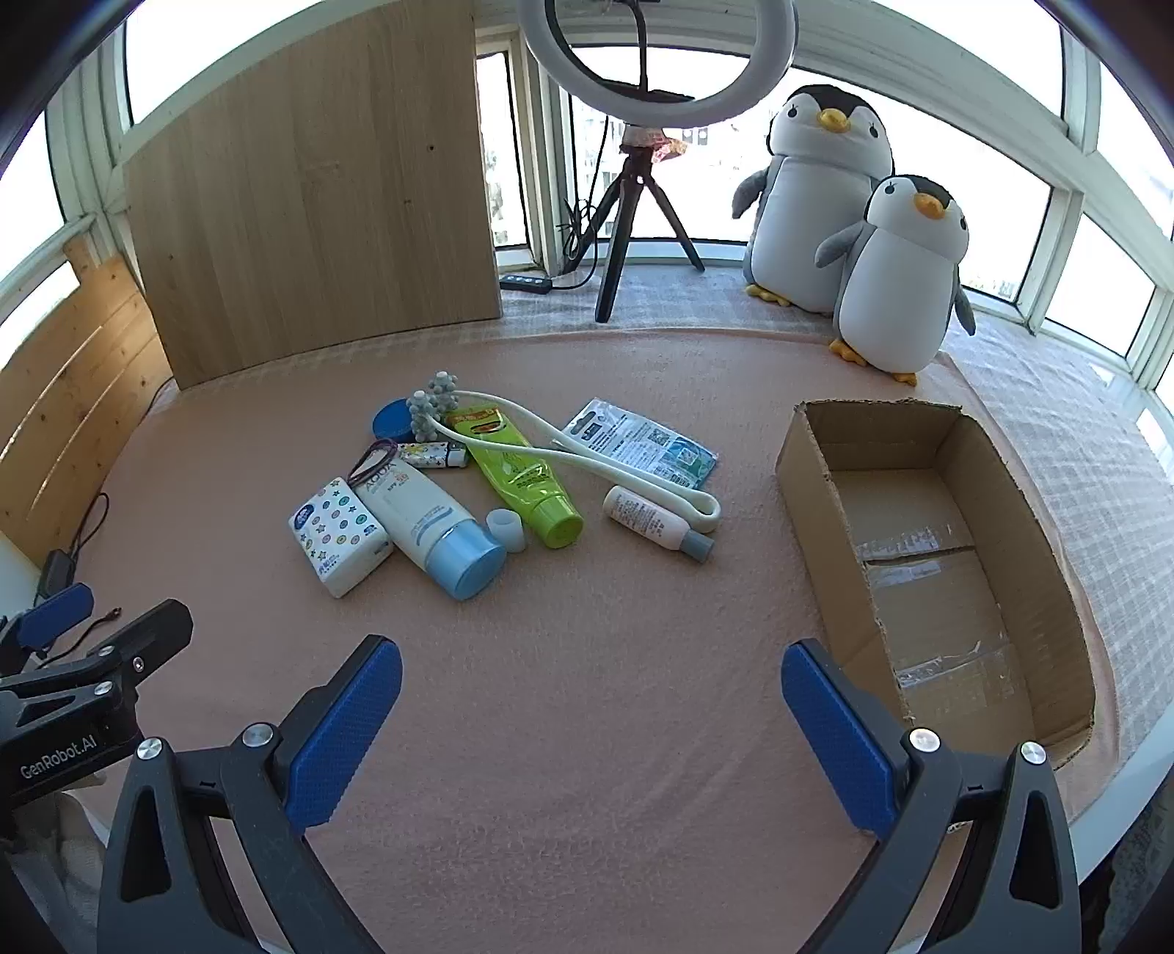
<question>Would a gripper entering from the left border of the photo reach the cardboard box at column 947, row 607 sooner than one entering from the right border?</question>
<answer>no</answer>
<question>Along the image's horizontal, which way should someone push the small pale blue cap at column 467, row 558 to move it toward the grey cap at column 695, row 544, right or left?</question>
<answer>right</answer>
